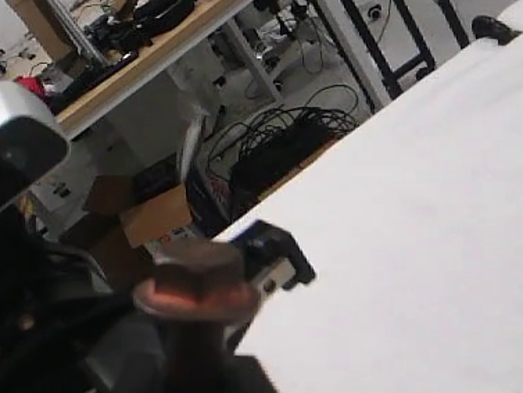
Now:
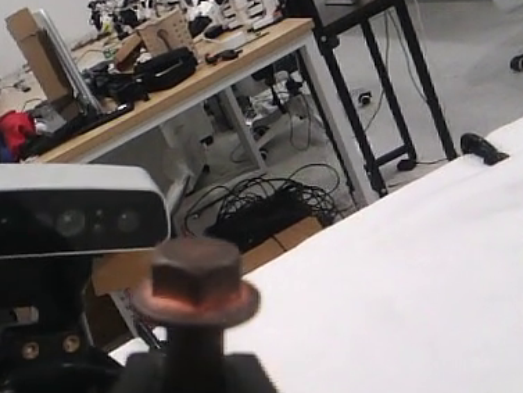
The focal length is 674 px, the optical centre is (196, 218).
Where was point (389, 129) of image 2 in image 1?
[402, 38]
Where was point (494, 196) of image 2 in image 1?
[512, 75]
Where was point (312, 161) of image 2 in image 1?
[328, 84]
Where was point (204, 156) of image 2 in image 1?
[219, 97]
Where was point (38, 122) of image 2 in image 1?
[46, 85]
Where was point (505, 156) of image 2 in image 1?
[519, 33]
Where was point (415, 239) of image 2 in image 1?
[435, 132]
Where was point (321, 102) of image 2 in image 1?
[328, 21]
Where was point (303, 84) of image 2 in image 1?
[308, 6]
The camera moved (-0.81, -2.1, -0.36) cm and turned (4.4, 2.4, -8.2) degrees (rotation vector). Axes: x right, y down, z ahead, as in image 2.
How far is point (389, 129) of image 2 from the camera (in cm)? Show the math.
Same point in image 1: (402, 38)
Lens distortion: small
With the camera's turn undone = (402, 38) rotated by (-4.4, -2.4, 8.2) degrees = (388, 122)
Disparity in y = 122 - 129 = -7 px, too small to triangulate
Depth ≈ 274.1 cm
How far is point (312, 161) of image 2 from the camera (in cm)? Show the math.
Same point in image 1: (328, 84)
Lens distortion: small
With the camera's turn undone = (328, 84) rotated by (-4.4, -2.4, 8.2) degrees = (311, 155)
Disparity in y = 155 - 161 = -6 px, too small to triangulate
Depth ≈ 278.7 cm
